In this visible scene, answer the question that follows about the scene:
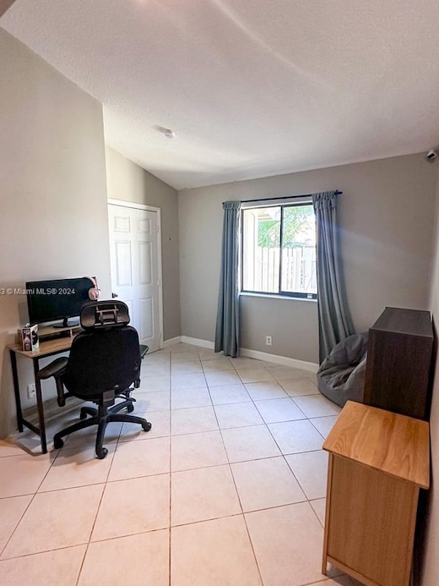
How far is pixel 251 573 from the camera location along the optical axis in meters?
1.30

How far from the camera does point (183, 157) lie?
135 inches

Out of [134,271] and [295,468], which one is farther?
[134,271]

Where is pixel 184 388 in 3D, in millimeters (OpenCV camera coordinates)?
(-375, 1048, 3177)

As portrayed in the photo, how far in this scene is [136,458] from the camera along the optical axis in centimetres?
209

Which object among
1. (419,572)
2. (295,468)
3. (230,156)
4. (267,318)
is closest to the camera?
(419,572)

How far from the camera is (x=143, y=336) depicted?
13.9 ft

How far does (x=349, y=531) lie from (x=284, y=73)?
8.19 ft

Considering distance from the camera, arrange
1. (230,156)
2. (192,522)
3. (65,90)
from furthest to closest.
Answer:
(230,156), (65,90), (192,522)

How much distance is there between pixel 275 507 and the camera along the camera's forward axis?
5.39 feet

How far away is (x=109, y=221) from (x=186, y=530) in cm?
328

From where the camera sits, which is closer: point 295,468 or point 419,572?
point 419,572

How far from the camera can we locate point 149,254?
426 centimetres

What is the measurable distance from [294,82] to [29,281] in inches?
98.0

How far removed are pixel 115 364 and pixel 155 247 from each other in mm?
2538

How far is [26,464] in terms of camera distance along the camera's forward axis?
2.06 m

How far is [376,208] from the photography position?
2.92 meters

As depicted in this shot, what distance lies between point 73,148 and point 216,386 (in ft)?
9.00

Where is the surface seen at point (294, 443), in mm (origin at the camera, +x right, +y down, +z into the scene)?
(586, 1166, 2196)

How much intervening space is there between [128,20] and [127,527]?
2.87 metres

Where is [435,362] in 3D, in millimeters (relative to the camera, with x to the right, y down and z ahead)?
(1022, 327, 1297)

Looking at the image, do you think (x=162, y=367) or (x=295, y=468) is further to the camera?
(x=162, y=367)

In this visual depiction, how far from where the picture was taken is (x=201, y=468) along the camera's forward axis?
6.45ft
